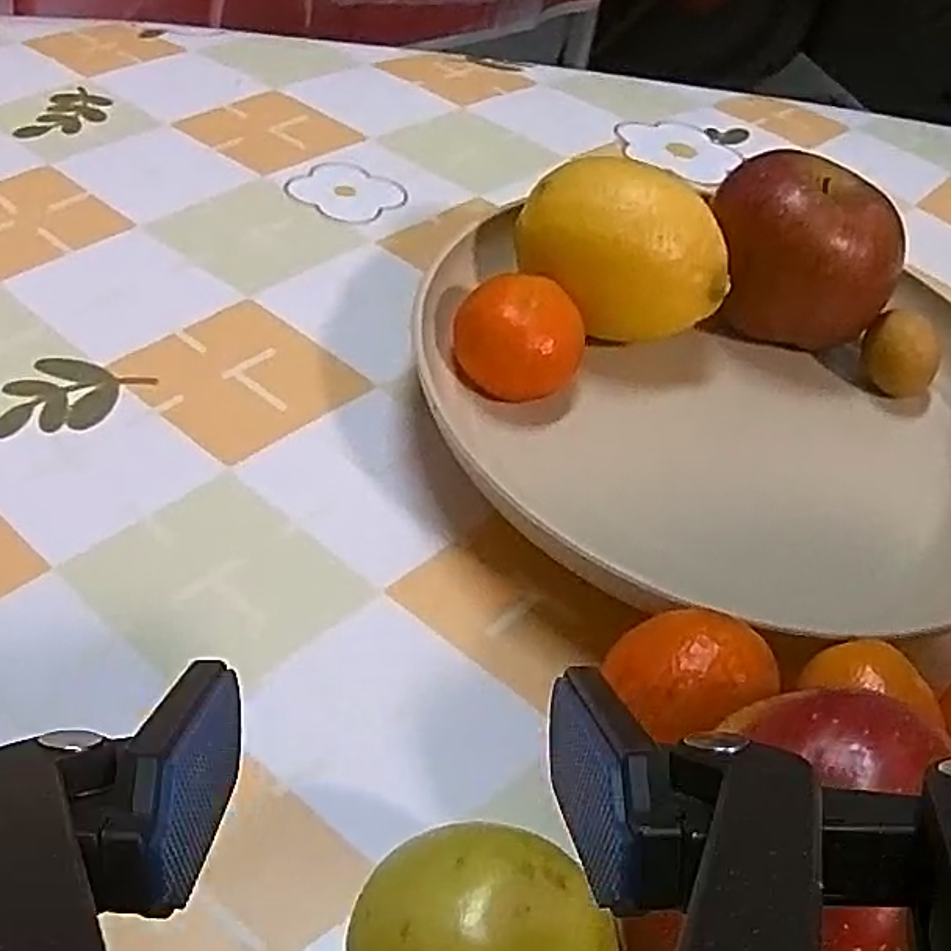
Q: I'm curious how wide the yellow-green fruit at (626, 235) is.
A: Somewhere near 6.1 centimetres.
